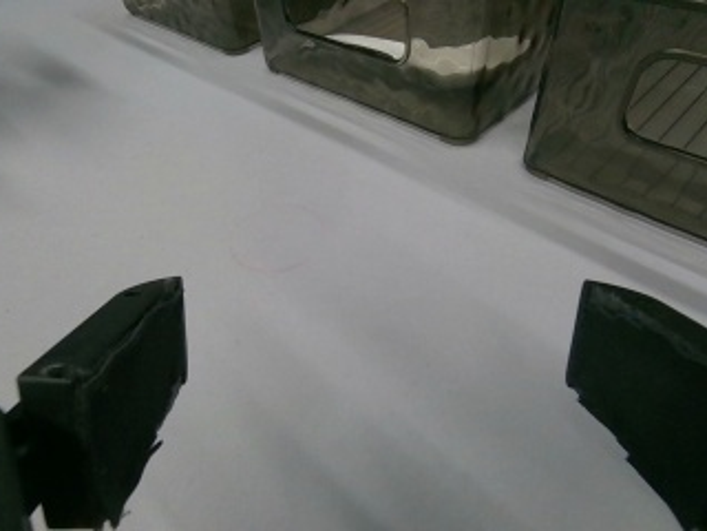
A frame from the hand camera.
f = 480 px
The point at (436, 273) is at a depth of 177 millimetres.
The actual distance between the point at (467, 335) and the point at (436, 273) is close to 28 millimetres.
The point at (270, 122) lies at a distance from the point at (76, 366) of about 212 millimetres.
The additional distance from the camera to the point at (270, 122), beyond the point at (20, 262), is 56 millimetres.
